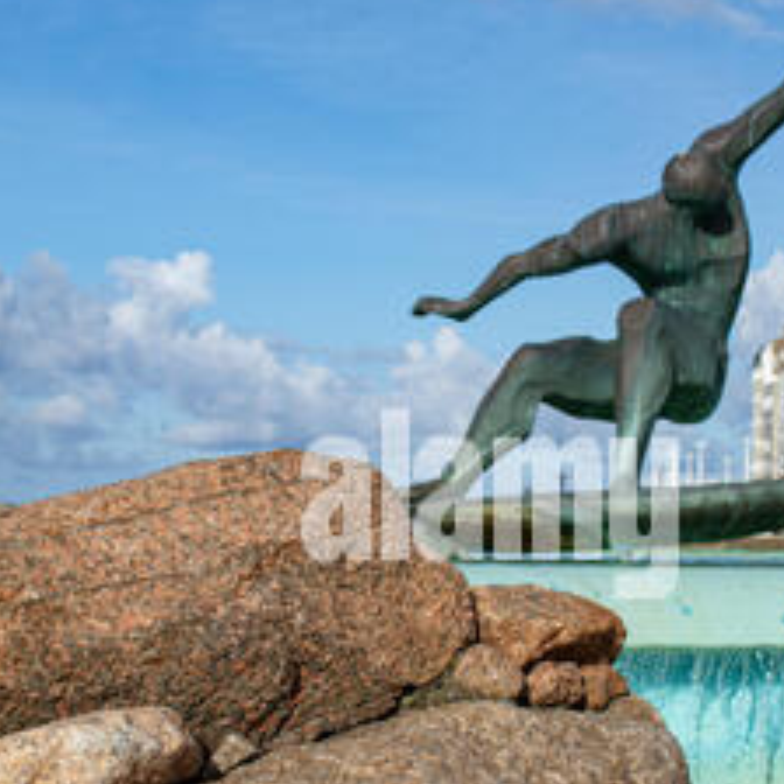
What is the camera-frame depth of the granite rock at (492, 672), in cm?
486.3
